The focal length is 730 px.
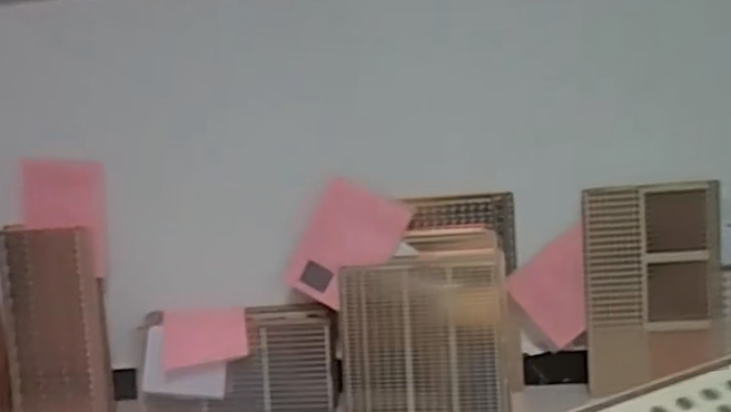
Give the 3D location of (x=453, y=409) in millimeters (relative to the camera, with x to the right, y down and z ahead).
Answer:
(197, 454, 1620)

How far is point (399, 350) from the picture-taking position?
166.0cm

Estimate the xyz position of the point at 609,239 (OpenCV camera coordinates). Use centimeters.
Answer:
(55.2, 7.7, 164.2)

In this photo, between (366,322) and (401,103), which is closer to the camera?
(366,322)

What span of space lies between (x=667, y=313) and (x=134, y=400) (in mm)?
1298

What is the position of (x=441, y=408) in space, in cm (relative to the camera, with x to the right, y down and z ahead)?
(17.0, 45.3, 162.6)

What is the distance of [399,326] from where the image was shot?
1660 millimetres

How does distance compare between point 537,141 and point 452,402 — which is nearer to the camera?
point 452,402

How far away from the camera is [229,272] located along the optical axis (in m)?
2.04

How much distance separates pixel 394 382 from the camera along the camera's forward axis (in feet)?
5.46

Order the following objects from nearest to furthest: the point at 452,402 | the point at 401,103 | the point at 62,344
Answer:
the point at 452,402
the point at 62,344
the point at 401,103

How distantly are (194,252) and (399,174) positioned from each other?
60.6 cm

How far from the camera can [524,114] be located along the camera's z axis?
1.97 metres

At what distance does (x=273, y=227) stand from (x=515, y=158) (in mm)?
703

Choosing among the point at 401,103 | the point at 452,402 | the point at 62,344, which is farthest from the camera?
the point at 401,103

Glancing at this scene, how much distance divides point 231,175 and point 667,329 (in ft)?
3.90

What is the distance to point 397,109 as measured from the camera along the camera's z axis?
2.01m

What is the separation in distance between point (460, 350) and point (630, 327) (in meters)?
0.39

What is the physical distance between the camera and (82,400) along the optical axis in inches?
69.97

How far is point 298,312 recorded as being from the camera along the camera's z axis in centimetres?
174.0

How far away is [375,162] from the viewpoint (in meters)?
2.05

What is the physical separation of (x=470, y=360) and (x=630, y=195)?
0.51 m

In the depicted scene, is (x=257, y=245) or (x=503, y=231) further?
(x=257, y=245)
